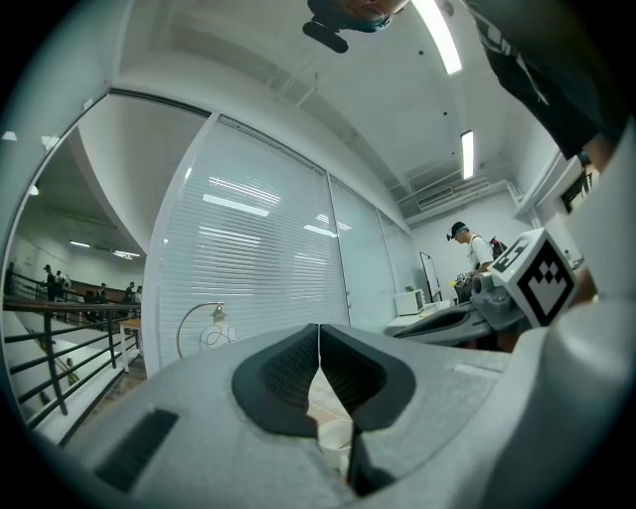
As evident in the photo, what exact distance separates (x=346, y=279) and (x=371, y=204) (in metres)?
1.301

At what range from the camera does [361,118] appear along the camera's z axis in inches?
60.33

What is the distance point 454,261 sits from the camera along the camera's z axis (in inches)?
103.32

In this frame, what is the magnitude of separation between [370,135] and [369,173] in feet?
2.180

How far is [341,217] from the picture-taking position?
1.312m

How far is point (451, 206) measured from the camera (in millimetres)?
2558

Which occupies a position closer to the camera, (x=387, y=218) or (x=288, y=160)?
(x=288, y=160)

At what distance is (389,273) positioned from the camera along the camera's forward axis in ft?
5.550

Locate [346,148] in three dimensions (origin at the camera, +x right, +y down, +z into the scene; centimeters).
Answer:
(41.7, -160.0, 199.8)

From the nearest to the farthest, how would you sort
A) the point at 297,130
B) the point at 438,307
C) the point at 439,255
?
the point at 297,130 < the point at 438,307 < the point at 439,255

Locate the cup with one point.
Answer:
(335, 434)

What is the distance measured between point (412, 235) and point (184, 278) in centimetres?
412.1

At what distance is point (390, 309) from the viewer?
149.2cm

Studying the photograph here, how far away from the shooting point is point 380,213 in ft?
6.880

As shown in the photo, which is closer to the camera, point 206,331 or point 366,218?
point 206,331

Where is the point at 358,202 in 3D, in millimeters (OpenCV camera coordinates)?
(460, -599, 1674)

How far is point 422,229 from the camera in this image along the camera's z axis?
324.8 cm

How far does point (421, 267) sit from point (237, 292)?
363.5 centimetres
